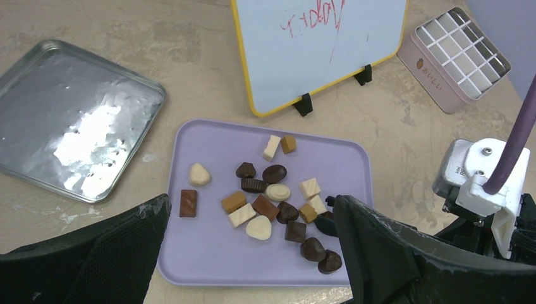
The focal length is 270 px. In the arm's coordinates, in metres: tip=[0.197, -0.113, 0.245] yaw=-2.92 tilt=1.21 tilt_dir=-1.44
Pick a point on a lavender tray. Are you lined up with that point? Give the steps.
Lavender tray: pixel (211, 256)
Where the gripper would land, going straight down: (222, 235)
Error right in the picture ~ -0.012 m
Error up in the picture ~ -0.026 m
Picture right, in the arm's axes = (cos(yaw), sin(yaw)) = (cos(-2.92), sin(-2.92)) = (-0.976, -0.220)
Picture up, in the arm's axes = (-sin(yaw), cos(yaw)) = (0.220, -0.976)
Move = error right * picture right + error up * picture up = -0.012 * (-0.976, -0.220) + (-0.026) * (0.220, -0.976) = (0.006, 0.028) m
Target = tip + move = (0.197, -0.113) + (0.006, 0.028) = (0.203, -0.085) m
Length of the move = sqrt(0.006**2 + 0.028**2) = 0.029 m
Lined up (within 0.02 m)? 0.029 >= 0.02, so no
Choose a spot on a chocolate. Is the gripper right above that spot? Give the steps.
Chocolate: pixel (274, 173)
Where the gripper would land, going straight down: (222, 235)
Error right in the picture ~ 0.066 m
Error up in the picture ~ 0.084 m
Picture right, in the arm's axes = (cos(yaw), sin(yaw)) = (cos(-2.92), sin(-2.92)) = (-0.976, -0.220)
Picture up, in the arm's axes = (-sin(yaw), cos(yaw)) = (0.220, -0.976)
Move = error right * picture right + error up * picture up = 0.066 * (-0.976, -0.220) + 0.084 * (0.220, -0.976) = (-0.046, -0.097) m
Target = tip + move = (0.197, -0.113) + (-0.046, -0.097) = (0.151, -0.210) m
Length of the move = sqrt((-0.046)**2 + (-0.097)**2) = 0.107 m
Lined up (within 0.02 m)? 0.107 >= 0.02, so no
